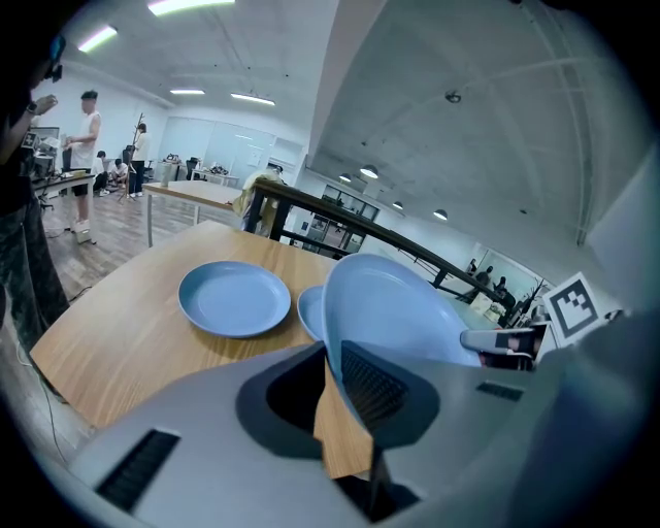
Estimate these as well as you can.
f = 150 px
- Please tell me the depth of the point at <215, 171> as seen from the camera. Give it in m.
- Its depth is about 3.018 m.
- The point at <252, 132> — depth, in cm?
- Close to 344.1 cm.
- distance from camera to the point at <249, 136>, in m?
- Around 3.484 m.
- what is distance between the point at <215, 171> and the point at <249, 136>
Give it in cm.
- ~159.4 cm
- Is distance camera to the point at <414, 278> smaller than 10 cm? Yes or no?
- no
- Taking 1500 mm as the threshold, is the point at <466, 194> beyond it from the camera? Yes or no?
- yes
